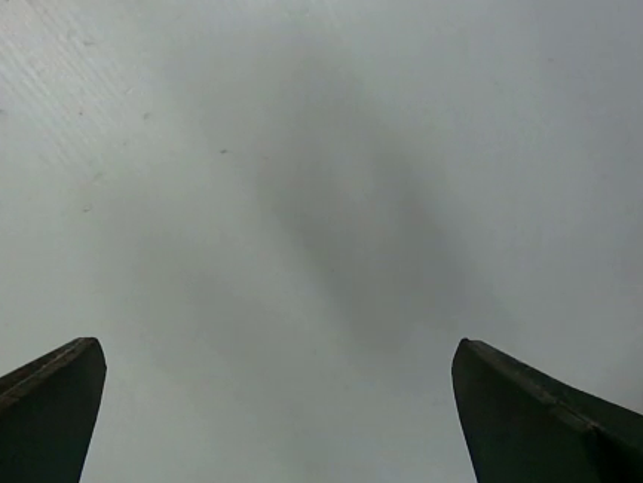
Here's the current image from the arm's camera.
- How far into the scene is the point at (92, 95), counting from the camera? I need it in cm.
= 24.4
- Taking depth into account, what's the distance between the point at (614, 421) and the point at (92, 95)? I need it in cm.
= 22.6
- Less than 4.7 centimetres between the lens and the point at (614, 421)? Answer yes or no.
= no
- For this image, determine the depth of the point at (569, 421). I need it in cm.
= 9.1
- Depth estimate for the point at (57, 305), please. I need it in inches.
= 10.8
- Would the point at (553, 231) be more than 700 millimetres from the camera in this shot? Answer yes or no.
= no
